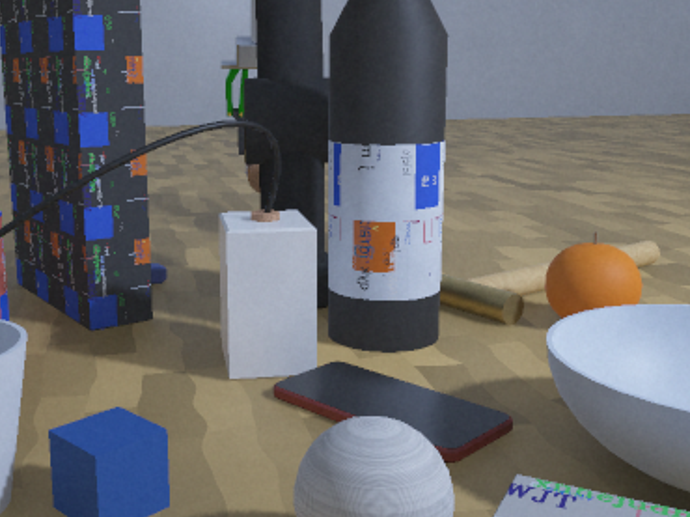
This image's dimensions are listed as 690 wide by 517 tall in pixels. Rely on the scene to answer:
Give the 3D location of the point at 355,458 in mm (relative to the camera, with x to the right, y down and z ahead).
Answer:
(3, 78, 336)

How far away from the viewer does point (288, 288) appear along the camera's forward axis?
0.570 meters

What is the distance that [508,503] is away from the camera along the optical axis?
1.190 ft

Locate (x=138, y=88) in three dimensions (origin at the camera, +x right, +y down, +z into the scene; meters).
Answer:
(-0.166, -0.137, 0.665)

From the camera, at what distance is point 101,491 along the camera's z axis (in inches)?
14.90

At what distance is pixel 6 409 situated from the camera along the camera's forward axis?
1.262 feet

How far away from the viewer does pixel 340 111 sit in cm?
61.8

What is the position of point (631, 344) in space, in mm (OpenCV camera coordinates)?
(176, 53, 545)

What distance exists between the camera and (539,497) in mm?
368

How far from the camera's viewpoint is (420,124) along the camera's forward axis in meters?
0.609

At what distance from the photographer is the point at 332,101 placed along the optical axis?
2.054ft

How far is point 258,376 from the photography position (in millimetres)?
579
